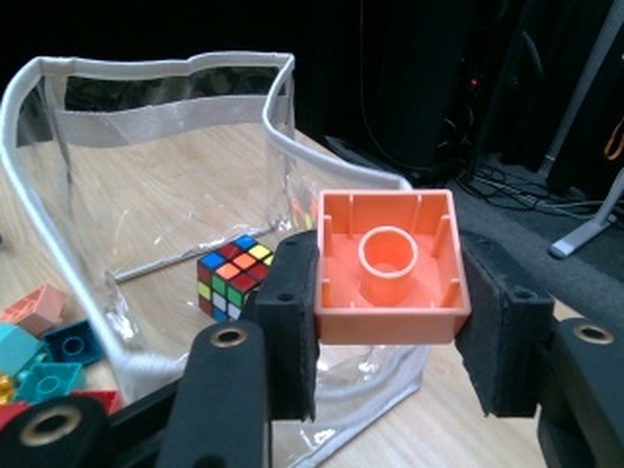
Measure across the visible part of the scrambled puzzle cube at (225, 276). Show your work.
True size ≈ 7.7 cm
Edges: (203, 311), (251, 238)
Apparent size = √((251 - 203)² + (311 - 238)²) = 87 px
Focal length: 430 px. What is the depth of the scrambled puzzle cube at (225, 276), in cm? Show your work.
Distance = focal length · true size / apparent size = 430 · 7.7 / 87 = 38.1 cm
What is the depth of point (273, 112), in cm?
31.6
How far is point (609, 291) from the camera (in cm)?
153.0
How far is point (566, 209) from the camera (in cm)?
192.5
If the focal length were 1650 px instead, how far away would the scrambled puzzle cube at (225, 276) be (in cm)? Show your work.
Distance = focal length · true size / apparent size = 1650 · 7.7 / 87 = 146.0 cm
